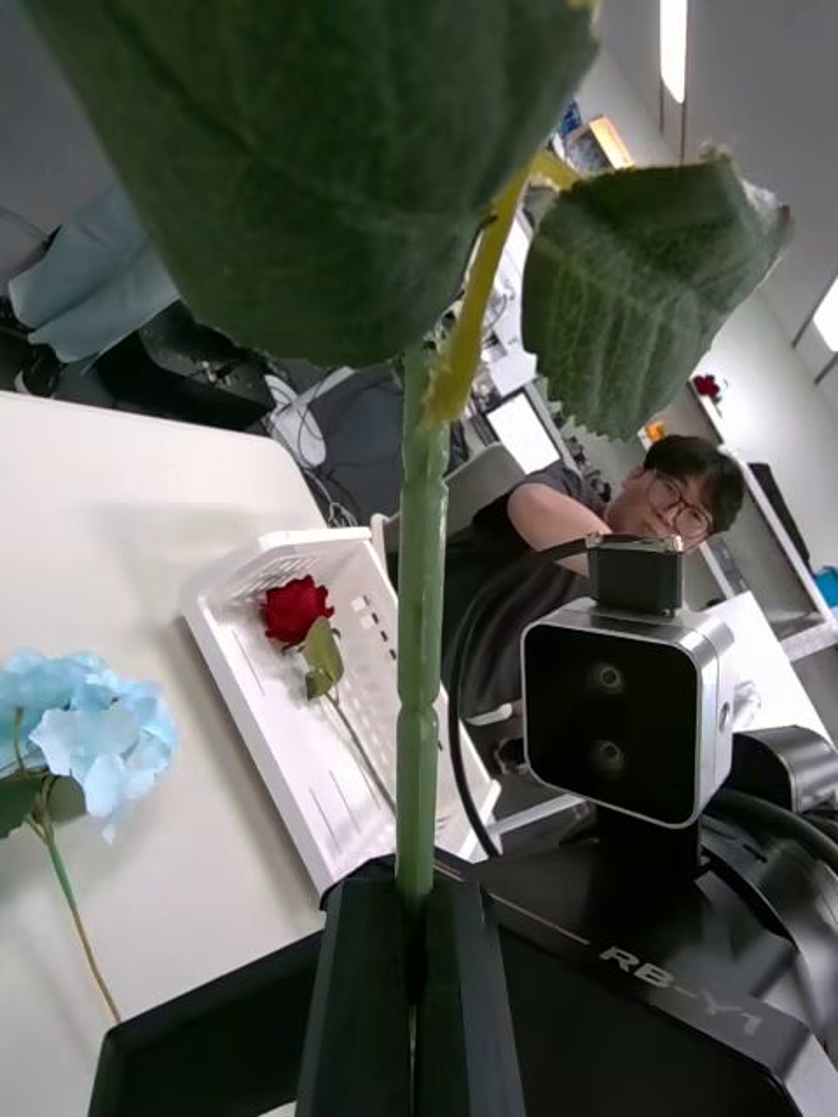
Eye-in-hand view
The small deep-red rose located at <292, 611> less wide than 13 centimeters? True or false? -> true
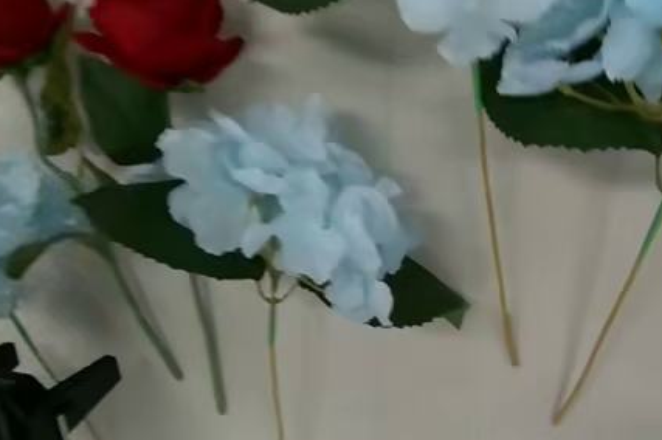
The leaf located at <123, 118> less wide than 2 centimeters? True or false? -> false
